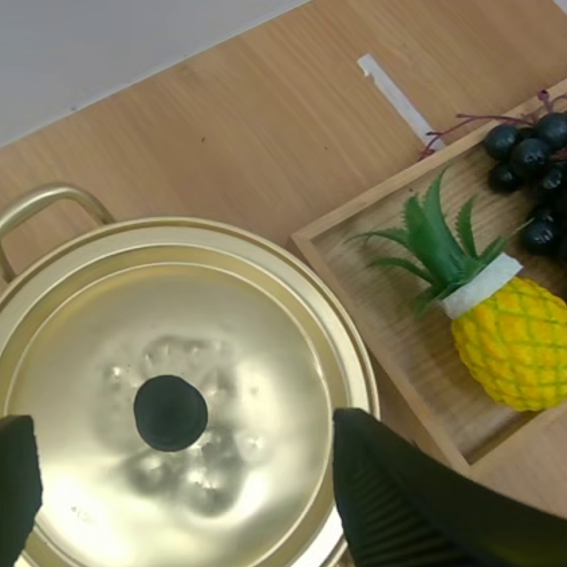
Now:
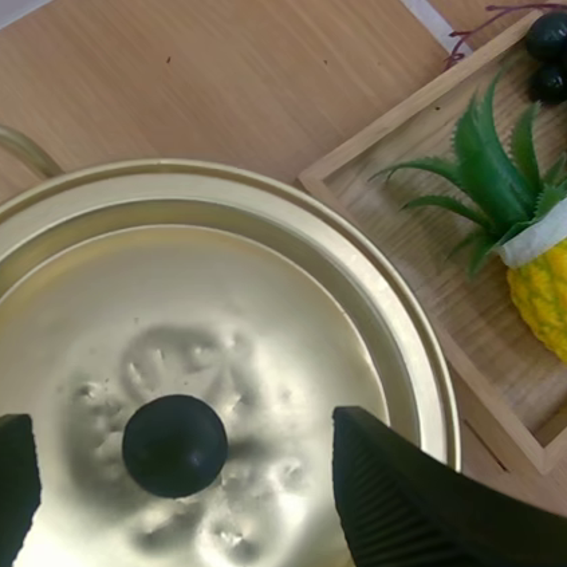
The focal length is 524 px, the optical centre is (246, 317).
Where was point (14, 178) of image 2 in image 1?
[79, 224]
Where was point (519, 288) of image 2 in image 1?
[457, 335]
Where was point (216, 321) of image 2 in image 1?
[211, 333]
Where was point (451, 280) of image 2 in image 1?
[409, 326]
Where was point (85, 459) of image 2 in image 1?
[106, 418]
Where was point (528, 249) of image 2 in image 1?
[462, 305]
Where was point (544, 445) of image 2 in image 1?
[471, 463]
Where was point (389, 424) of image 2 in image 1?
[330, 421]
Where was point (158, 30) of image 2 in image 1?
[197, 116]
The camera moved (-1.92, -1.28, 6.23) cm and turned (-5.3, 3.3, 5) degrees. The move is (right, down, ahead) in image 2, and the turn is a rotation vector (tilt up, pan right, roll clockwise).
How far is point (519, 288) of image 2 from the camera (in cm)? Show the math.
Same point in image 1: (457, 335)
Lens distortion: small
Without the rotation = (457, 335) rotated by (5.3, -3.3, -5) degrees = (422, 270)
Disparity in x = 422 - 519 = -97 px
Pixels from centre = 422 - 246 = 176 px
Depth = (focal length * move right - pixels from centre * move ahead) / disparity = (524 * (-1.92) - 176 * 6.23) / (-97) = (-1006.08 - 1096.48) / (-97) = -2102.56 / (-97) = 21.7 cm
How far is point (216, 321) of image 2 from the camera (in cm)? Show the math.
Same point in image 1: (211, 333)
Lens distortion: small
Without the rotation = (211, 333) rotated by (5.3, -3.3, -5) degrees = (180, 289)
Disparity in x = 180 - 216 = -36 px
Pixels from centre = 180 - 246 = -66 px
Depth = (focal length * move right - pixels from centre * move ahead) / disparity = (524 * (-1.92) - (-66) * 6.23) / (-36) = (-1006.08 - (-411.18)) / (-36) = -594.9 / (-36) = 16.5 cm
